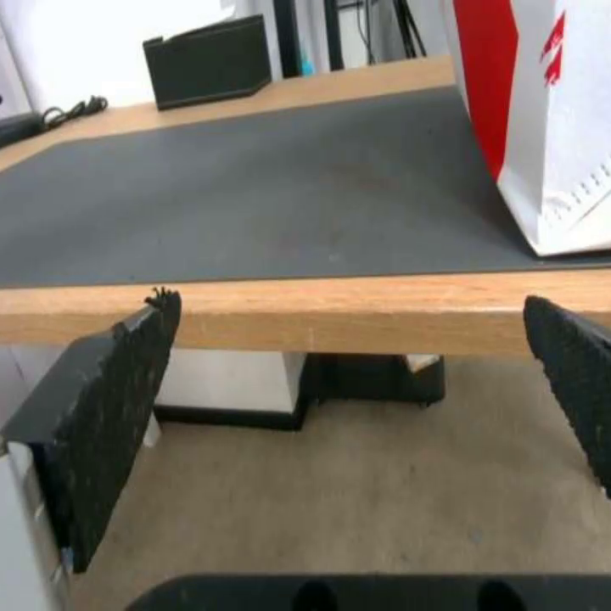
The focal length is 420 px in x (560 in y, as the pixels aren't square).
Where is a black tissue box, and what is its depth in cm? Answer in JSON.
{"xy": [215, 62], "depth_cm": 73.4}
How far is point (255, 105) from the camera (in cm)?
68.9
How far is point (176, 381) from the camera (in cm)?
137.3
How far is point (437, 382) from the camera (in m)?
1.27
